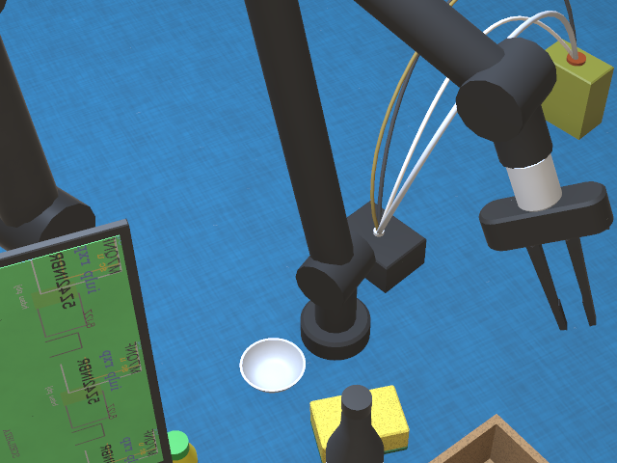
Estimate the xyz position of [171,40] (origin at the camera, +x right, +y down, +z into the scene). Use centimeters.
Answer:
(-22.4, -31.0, 187.4)

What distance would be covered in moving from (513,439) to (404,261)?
0.313 metres

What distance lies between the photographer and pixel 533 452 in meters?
1.251

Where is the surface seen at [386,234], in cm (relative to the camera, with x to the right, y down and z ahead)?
(10.2, 0.4, 150.6)

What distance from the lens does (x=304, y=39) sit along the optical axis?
1.155 m

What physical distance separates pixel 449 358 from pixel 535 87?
49.4 cm

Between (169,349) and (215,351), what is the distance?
2.31 inches

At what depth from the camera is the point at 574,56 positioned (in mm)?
1642

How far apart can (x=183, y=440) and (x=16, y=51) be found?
0.872 meters

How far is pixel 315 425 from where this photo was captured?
1.325 metres

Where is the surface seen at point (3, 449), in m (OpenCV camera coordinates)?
(-0.282, 0.201, 1.061)

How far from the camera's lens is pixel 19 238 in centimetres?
135.9

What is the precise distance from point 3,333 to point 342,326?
1.785 feet

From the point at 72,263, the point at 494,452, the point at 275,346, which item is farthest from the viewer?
the point at 275,346

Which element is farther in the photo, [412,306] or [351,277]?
[412,306]

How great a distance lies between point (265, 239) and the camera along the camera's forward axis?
5.157 feet

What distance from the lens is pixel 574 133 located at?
1698 millimetres

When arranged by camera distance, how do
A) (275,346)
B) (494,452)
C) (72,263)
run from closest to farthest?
(72,263)
(494,452)
(275,346)

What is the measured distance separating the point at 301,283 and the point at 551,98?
559 millimetres

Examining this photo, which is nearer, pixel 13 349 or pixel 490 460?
pixel 13 349

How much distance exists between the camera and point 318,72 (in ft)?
5.952

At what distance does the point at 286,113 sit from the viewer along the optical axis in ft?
3.917

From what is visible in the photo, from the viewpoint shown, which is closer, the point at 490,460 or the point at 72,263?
the point at 72,263
